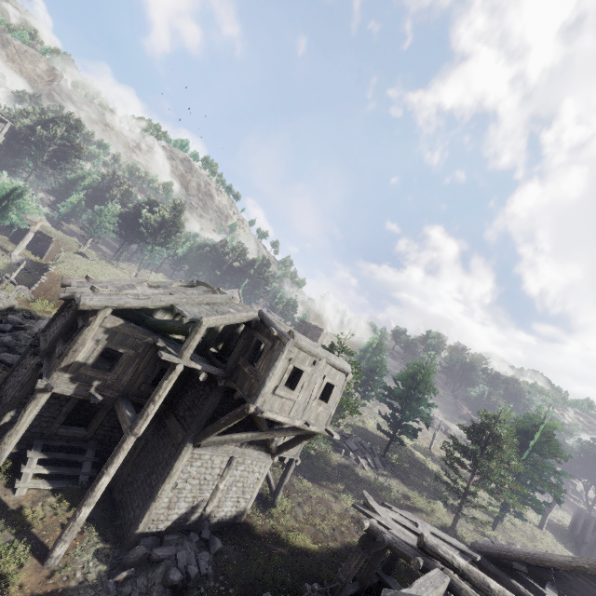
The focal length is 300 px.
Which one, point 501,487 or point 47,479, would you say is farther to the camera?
point 501,487

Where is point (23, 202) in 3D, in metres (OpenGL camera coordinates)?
(-29.31, 10.20, -31.84)

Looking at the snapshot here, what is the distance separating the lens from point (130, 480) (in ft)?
41.8

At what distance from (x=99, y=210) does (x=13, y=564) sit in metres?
57.1

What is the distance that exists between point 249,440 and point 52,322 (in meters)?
10.8

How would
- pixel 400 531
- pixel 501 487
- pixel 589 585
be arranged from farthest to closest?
pixel 501 487, pixel 589 585, pixel 400 531

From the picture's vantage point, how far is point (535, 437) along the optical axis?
25.4 metres

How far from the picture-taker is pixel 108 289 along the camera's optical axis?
13.1 metres

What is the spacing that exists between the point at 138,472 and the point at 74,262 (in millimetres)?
23303

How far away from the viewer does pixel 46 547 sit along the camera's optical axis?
10.0 m

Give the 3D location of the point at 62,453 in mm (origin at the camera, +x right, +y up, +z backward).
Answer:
(-10221, -6780, -12953)

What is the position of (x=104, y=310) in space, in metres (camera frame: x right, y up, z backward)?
(-7.23, -0.47, -11.16)

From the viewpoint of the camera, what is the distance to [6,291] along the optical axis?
23.2 meters

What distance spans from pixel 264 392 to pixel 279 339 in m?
2.02

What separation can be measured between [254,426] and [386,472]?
1863cm

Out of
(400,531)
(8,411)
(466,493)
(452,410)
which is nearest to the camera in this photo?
(400,531)

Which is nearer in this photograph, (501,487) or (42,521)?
(42,521)

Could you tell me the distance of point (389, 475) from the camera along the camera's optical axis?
86.8 feet

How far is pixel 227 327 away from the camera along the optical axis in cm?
2005

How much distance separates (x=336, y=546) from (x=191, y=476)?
8480 mm

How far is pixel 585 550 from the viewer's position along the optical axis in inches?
1288

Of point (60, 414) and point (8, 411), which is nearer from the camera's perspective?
point (8, 411)

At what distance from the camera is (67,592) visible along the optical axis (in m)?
9.11
